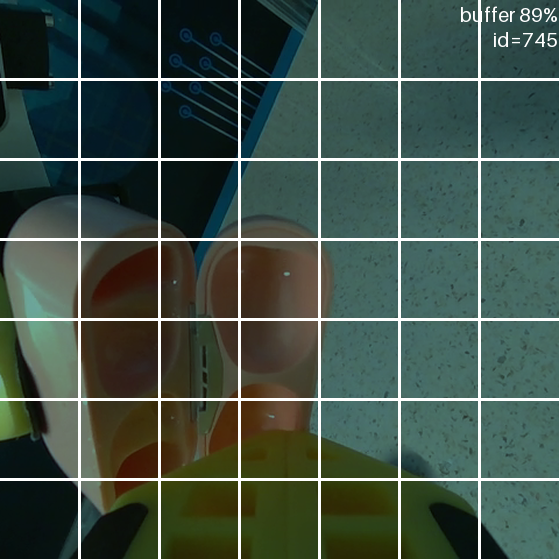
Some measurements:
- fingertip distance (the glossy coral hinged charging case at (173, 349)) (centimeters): 3.1
